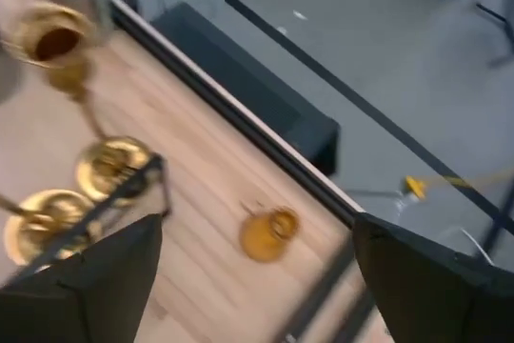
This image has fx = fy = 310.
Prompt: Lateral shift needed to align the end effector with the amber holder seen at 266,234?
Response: 3.2 centimeters to the right

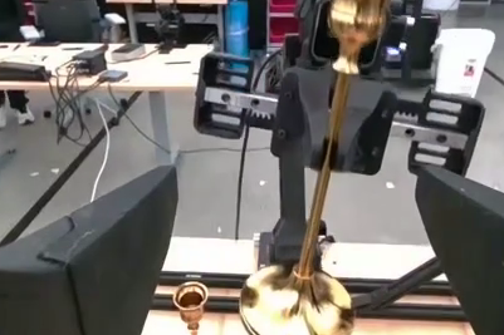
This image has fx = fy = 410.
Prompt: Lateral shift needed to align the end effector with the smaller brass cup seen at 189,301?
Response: 8.4 centimeters to the left

